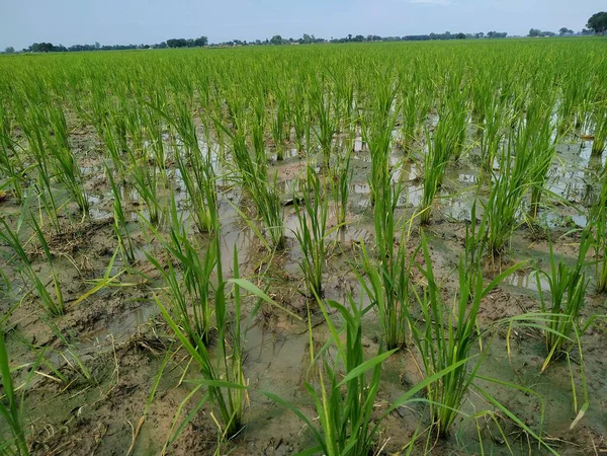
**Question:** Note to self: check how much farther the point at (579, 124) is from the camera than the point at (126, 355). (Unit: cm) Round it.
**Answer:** 28

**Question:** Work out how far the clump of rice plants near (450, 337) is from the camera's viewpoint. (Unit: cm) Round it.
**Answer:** 96

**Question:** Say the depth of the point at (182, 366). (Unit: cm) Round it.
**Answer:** 100

